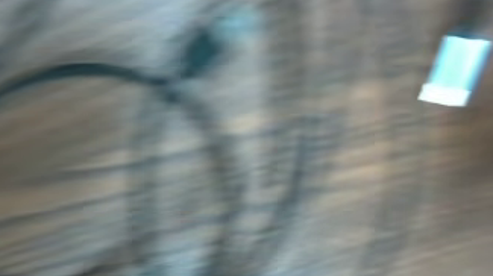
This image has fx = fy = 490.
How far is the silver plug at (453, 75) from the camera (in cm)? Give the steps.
Real size ≈ 3.2 cm
Endpoints: (441, 104), (471, 33)
Size in pixels = √((471 - 441)² + (104 - 33)²) = 77 px
Distance = focal length · real size / size in pixels = 490 · 3.2 / 77 = 20.4 cm
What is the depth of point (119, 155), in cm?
19.7
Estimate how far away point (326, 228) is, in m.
0.219
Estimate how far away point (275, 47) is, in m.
0.195
